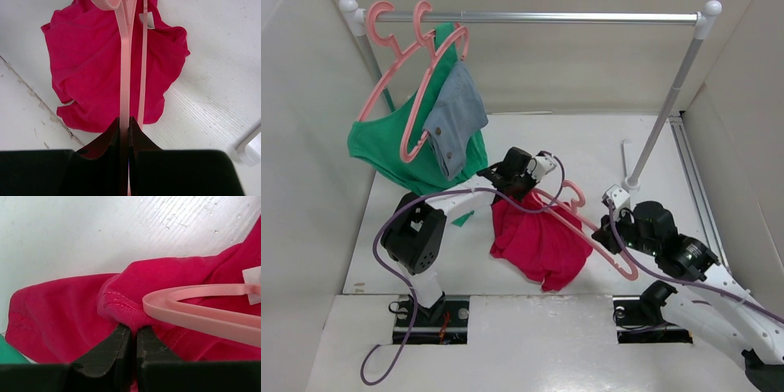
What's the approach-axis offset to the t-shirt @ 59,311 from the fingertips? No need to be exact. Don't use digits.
four centimetres

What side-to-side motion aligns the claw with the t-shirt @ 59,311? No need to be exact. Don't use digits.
left by seven centimetres

